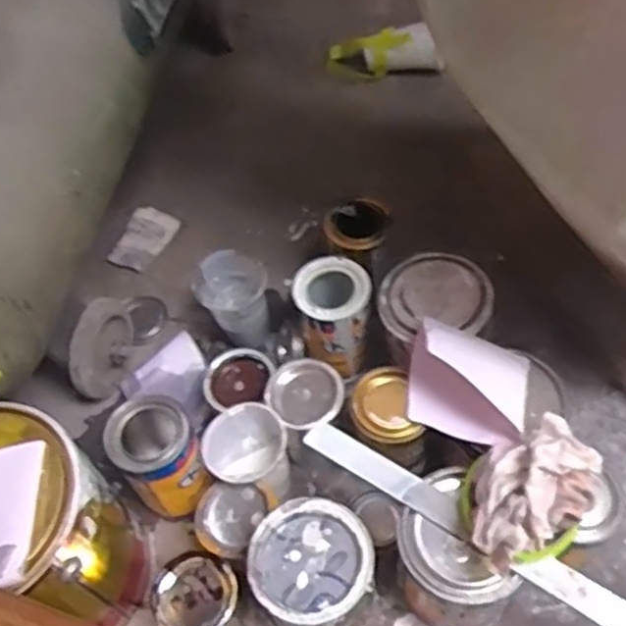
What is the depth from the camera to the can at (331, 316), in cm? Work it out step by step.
Opposite edges: (343, 256), (343, 377)
Physical size across the line of sight ≈ 12.8 cm
Apparent size = 377 - 256 = 121 px
Focal length ≈ 740 px
Depth = focal length * physical size / apparent size = 740 * 12.8 / 121 = 78.3 cm
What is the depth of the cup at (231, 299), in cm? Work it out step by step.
Opposite edges: (233, 249), (233, 343)
Physical size across the line of sight ≈ 10.4 cm
Apparent size = 343 - 249 = 94 px
Depth = focal length * physical size / apparent size = 740 * 10.4 / 94 = 81.9 cm
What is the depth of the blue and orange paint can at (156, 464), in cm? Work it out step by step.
Opposite edges: (113, 411), (193, 513)
Physical size across the line of sight ≈ 12.5 cm
Apparent size = sqrt((193 - 113)^2 + (513 - 411)^2) = 130 px
Depth = focal length * physical size / apparent size = 740 * 12.5 / 130 = 71.2 cm
